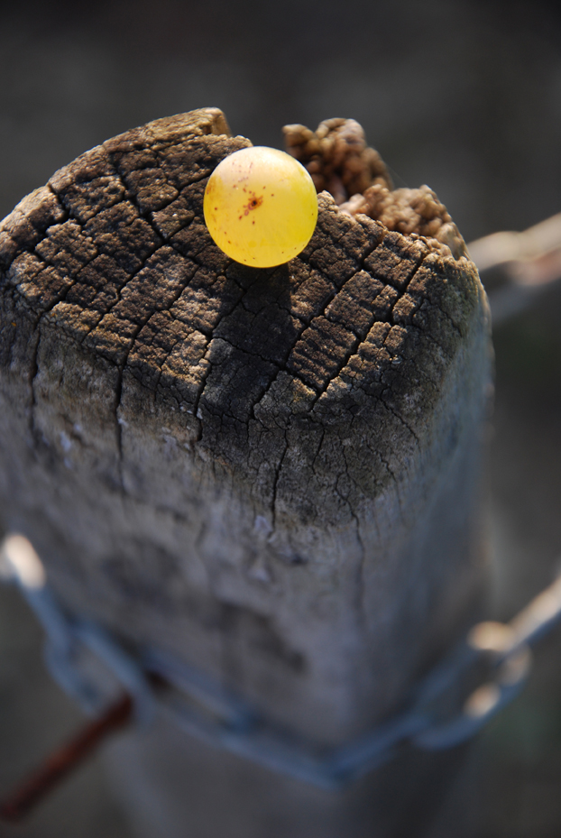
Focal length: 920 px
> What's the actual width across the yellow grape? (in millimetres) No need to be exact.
16 mm
